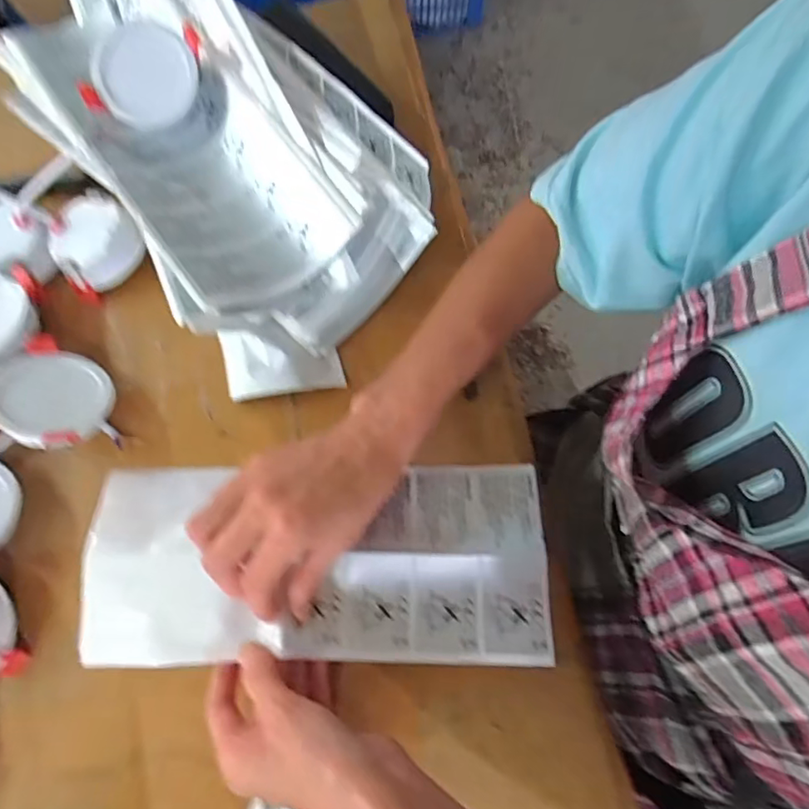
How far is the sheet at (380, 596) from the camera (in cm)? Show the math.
Opposite edges: (81, 573), (549, 567)
Physical span ≈ 30.5 cm
Span in the image = √((549 − 81)² + (573 − 567)²) = 468 px
Focal length ≈ 550 px
Depth = focal length × physical span / span in the image = 550 × 30.5 / 468 = 35.8 cm
